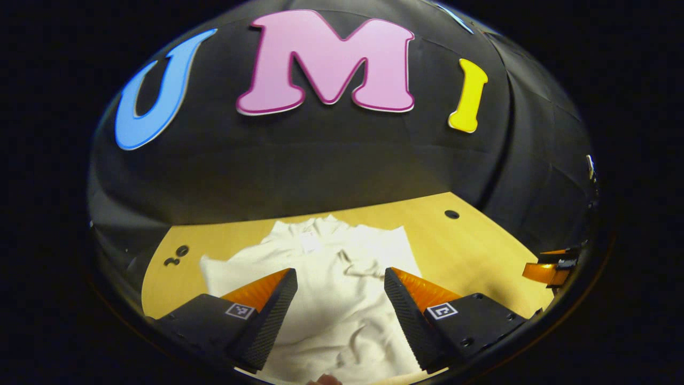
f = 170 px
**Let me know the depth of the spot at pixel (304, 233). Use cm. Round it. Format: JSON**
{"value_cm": 42}

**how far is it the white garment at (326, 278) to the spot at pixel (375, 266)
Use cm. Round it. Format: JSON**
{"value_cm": 11}

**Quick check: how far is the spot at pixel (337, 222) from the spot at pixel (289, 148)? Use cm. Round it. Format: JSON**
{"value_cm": 25}

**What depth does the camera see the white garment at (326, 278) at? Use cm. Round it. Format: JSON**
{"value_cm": 32}

